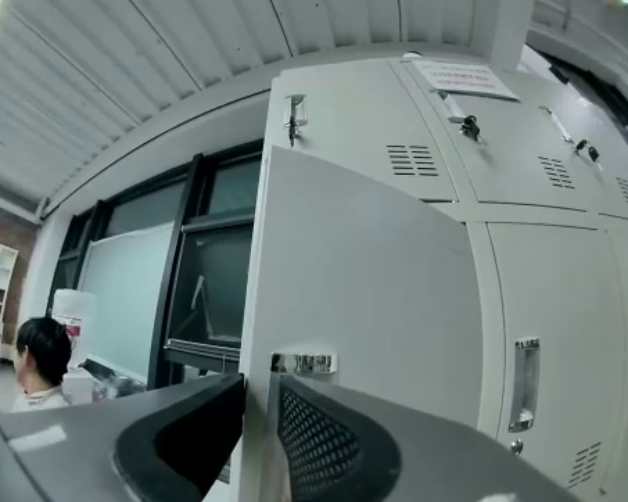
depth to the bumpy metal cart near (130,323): Bumpy metal cart not visible.
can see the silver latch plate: 1.
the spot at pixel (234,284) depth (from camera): 118.9 cm.
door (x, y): (379,291)
